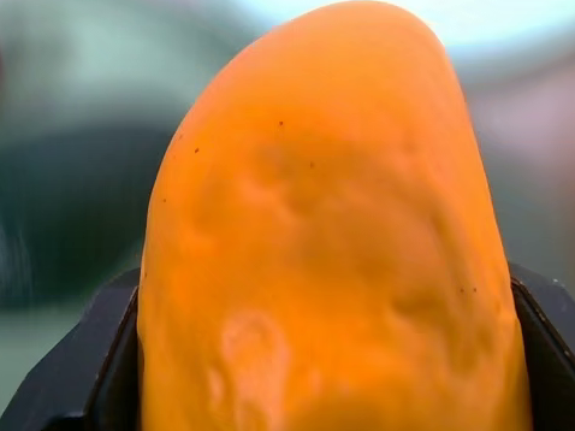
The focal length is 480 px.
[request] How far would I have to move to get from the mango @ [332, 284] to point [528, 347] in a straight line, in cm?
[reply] 3.3 cm
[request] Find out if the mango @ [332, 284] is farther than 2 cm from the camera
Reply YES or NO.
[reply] YES
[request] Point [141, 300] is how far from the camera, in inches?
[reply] 2.7 in
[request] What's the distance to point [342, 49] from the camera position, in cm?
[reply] 7.0 cm
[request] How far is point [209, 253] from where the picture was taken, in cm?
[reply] 6.0 cm
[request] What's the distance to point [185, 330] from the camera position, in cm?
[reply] 5.9 cm
